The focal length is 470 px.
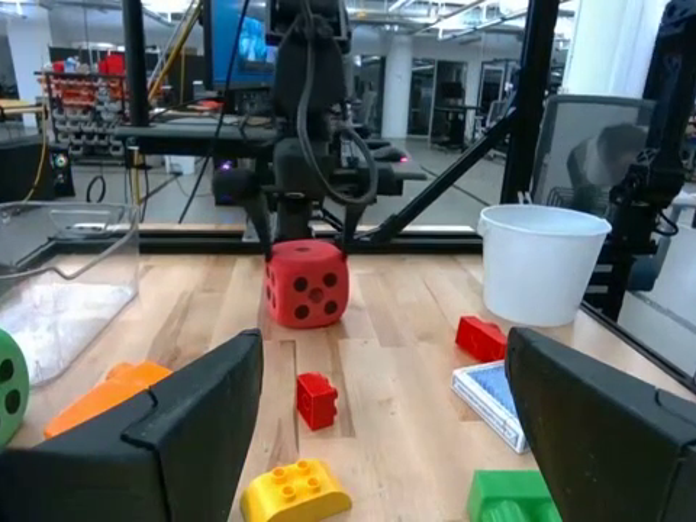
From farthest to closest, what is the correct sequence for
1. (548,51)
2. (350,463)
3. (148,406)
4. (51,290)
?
(548,51)
(51,290)
(350,463)
(148,406)

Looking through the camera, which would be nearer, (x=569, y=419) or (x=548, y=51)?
(x=569, y=419)

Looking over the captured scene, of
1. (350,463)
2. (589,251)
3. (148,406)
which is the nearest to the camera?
(148,406)

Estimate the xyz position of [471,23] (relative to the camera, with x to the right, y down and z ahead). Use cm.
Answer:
(116.9, -223.4, 443.4)

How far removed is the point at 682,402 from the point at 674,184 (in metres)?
0.81

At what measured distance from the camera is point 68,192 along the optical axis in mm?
4532

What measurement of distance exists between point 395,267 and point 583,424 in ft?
2.15

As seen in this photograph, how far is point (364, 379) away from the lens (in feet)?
1.43

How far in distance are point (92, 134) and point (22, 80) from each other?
826 millimetres

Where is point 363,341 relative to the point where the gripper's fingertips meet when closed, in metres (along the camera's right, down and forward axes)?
(0.007, 0.066, 0.394)

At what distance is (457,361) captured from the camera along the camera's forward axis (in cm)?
47.0

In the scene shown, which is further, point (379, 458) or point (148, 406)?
point (379, 458)

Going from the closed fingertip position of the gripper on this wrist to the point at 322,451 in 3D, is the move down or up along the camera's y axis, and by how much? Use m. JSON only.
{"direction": "down", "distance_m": 0.119}

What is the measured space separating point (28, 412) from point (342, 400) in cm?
25.3

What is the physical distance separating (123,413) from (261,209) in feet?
1.44

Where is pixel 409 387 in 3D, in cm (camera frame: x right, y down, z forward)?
(5.6, 11.4, 42.3)

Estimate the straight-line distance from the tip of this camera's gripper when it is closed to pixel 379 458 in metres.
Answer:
0.26

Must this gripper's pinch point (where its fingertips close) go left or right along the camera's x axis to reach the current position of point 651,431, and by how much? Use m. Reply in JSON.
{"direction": "right", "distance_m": 0.031}

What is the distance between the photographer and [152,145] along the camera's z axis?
123.5cm

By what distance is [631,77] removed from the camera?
361.5 centimetres

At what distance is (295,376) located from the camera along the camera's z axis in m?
0.43

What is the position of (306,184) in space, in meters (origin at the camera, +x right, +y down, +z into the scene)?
(-0.038, -0.071, 0.438)

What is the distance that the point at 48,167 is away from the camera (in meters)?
4.39

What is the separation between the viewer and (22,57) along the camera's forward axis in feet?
15.02

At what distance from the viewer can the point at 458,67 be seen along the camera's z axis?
4555mm

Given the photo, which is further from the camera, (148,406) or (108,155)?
(108,155)

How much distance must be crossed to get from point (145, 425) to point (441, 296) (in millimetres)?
589
